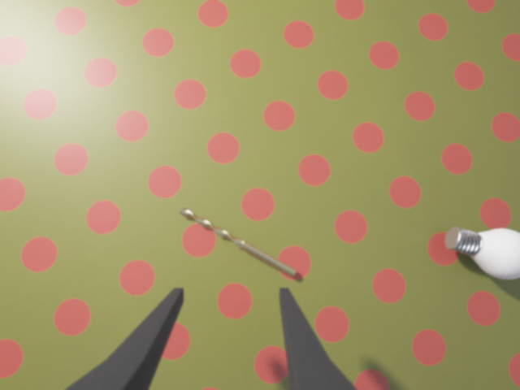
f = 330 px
vertical distance from gripper axis to the surface at (178, 38) (tool frame)? Roughly is fine. Use a full sentence.
Answer: In the gripper frame, the vertical correction needed to align with the surface at (178, 38) is 12 centimeters up.
vertical distance from gripper axis to the surface at (329, 151) (tool frame)? Roughly is fine. Use a full sentence.
Answer: In the gripper frame, the vertical correction needed to align with the surface at (329, 151) is 5 centimeters up.
vertical distance from gripper axis to the surface at (101, 343) (tool frame)? Roughly is fine. Use a full sentence.
Answer: In the gripper frame, the vertical correction needed to align with the surface at (101, 343) is 4 centimeters down.
